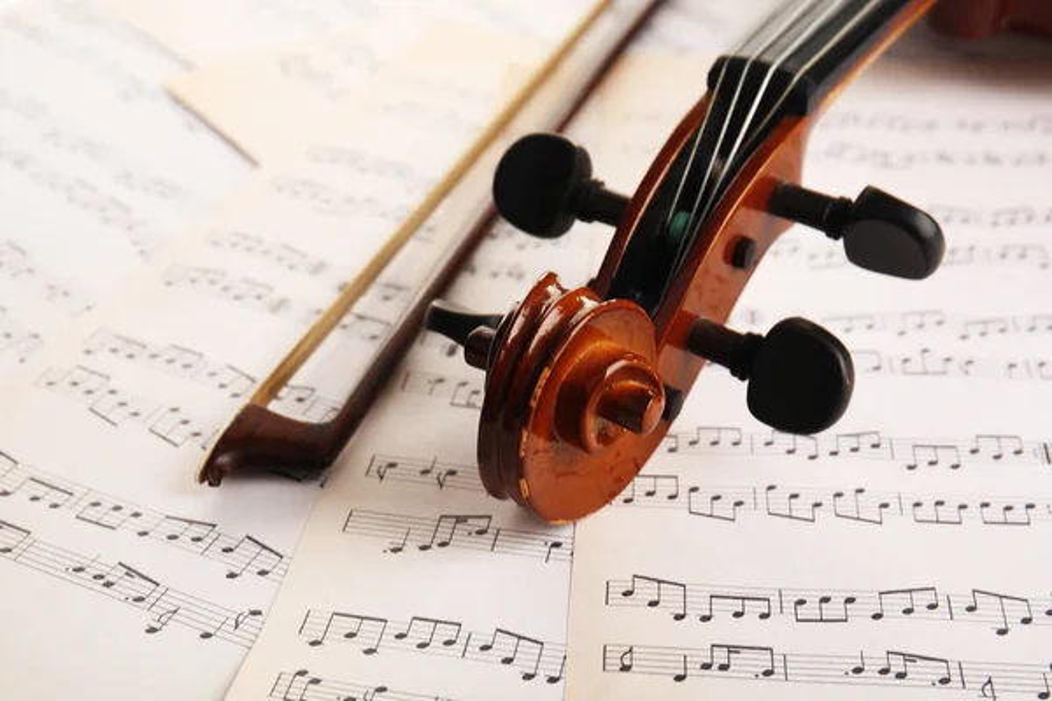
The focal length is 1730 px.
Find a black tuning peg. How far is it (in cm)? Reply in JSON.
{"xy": [868, 228], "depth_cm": 38.2}
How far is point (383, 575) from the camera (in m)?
0.385
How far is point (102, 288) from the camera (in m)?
0.481
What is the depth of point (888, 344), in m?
0.444
